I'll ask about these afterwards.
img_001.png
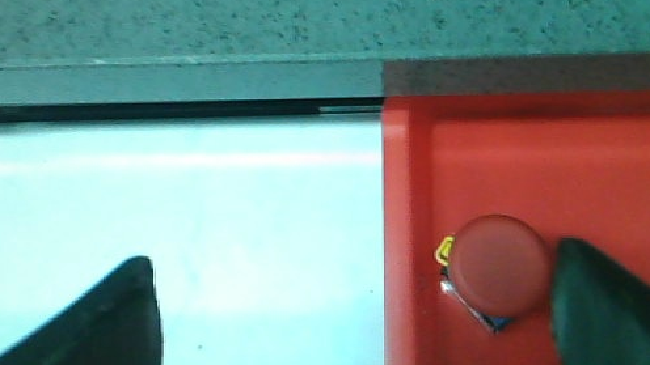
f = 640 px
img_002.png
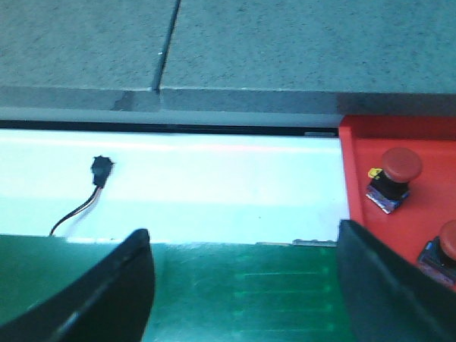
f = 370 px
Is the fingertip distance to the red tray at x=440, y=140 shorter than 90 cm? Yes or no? Yes
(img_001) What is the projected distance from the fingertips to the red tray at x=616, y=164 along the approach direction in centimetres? Measured along the approach axis, the fingertips are short of the red tray at x=616, y=164 by 19.9 cm.
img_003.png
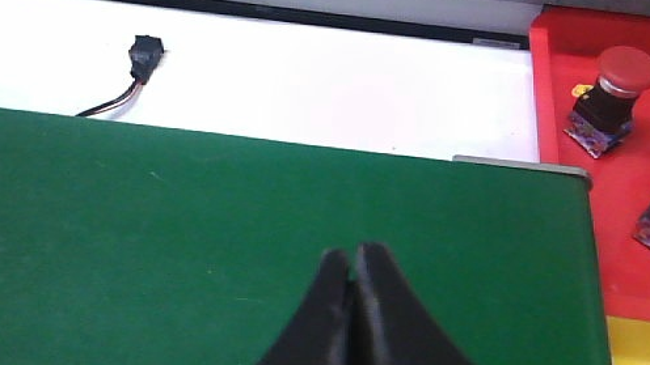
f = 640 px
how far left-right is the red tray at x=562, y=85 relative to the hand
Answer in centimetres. For the fingers to line up with the red tray at x=562, y=85, the hand should shift 16.0 cm right.
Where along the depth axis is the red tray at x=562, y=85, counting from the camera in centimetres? The distance between the lens and the red tray at x=562, y=85 is 50.0 cm.
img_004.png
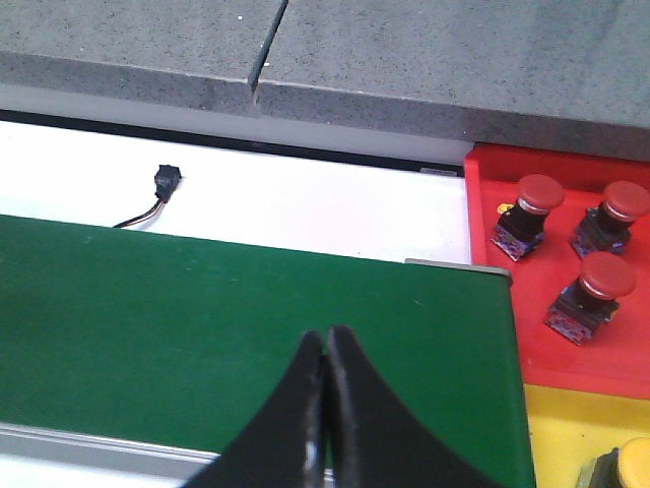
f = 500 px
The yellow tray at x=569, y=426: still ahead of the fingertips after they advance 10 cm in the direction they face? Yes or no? Yes
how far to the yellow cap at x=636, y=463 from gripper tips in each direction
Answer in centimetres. For the jaws to reach the yellow cap at x=636, y=463, they need to travel 17.1 cm right, 14.7 cm down and 12.0 cm forward.
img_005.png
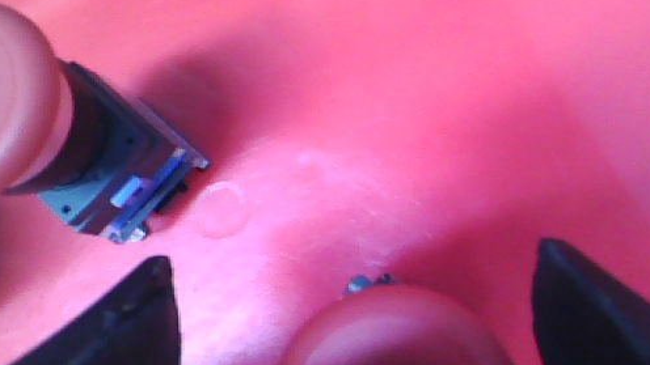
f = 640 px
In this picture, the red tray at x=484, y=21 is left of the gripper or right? Relative to the end effector, the red tray at x=484, y=21 falls on the right.
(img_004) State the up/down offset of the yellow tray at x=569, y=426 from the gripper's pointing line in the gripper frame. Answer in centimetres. Aligning the fingers with the yellow tray at x=569, y=426, as seen in the wrist camera, takes a vertical move of 18.9 cm down.
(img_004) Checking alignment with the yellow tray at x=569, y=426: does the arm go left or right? With the gripper as reference, the yellow tray at x=569, y=426 sits to the right.
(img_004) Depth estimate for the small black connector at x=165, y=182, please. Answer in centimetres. The small black connector at x=165, y=182 appears at a camera distance of 48.7 cm.
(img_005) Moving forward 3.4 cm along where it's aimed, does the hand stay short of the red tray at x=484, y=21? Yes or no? Yes
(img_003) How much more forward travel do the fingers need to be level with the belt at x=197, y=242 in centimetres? Along the gripper's pointing direction, the belt at x=197, y=242 lies ahead of the fingertips by 18.9 cm.
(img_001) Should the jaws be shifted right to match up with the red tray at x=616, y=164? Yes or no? Yes
